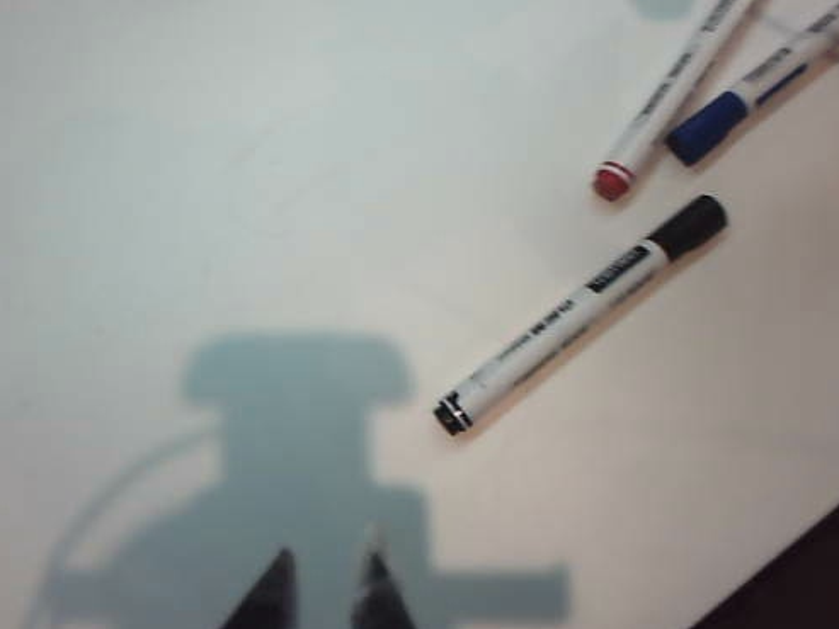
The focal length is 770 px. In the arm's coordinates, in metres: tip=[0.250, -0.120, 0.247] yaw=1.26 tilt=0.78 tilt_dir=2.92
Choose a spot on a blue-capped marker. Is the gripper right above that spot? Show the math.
Blue-capped marker: at (700, 135)
Where the gripper would land: (428, 519)
Error right in the picture ≈ 0.112 m
Error up in the picture ≈ 0.156 m
Picture right, in the arm's axes = (cos(yaw), sin(yaw)) = (cos(1.26), sin(1.26)) = (0.306, 0.952)
Picture up, in the arm's axes = (-sin(yaw), cos(yaw)) = (-0.952, 0.306)
Move = error right × picture right + error up × picture up = 0.112 × (0.306, 0.952) + 0.156 × (-0.952, 0.306) = (-0.114, 0.154) m
Goal = tip + move = (0.250, -0.120) + (-0.114, 0.154) = (0.136, 0.034) m
Distance to move = √((-0.114)² + 0.154²) = 0.192 m
Lined up (within 0.02 m)? 0.192 ≥ 0.02, so no
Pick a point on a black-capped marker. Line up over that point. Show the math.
Black-capped marker: at (700, 220)
Where the gripper would land: (428, 519)
Error right in the picture ≈ 0.110 m
Error up in the picture ≈ 0.119 m
Picture right, in the arm's axes = (cos(yaw), sin(yaw)) = (cos(1.26), sin(1.26)) = (0.306, 0.952)
Picture up, in the arm's axes = (-sin(yaw), cos(yaw)) = (-0.952, 0.306)
Move = error right × picture right + error up × picture up = 0.110 × (0.306, 0.952) + 0.119 × (-0.952, 0.306) = (-0.080, 0.141) m
Goal = tip + move = (0.250, -0.120) + (-0.080, 0.141) = (0.170, 0.021) m
Distance to move = √((-0.080)² + 0.141²) = 0.162 m
Lined up already (within 0.02 m)? 0.162 ≥ 0.02, so no
